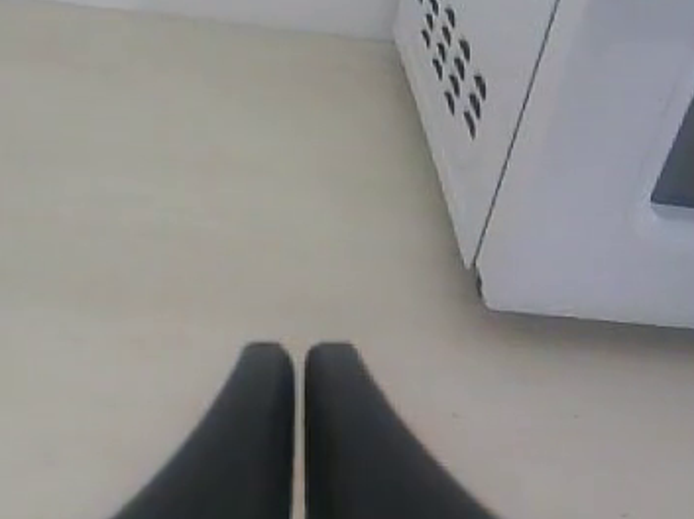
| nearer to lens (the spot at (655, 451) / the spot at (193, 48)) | The spot at (655, 451). |
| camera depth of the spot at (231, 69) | 0.62 meters. |
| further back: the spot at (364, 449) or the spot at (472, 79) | The spot at (472, 79). |
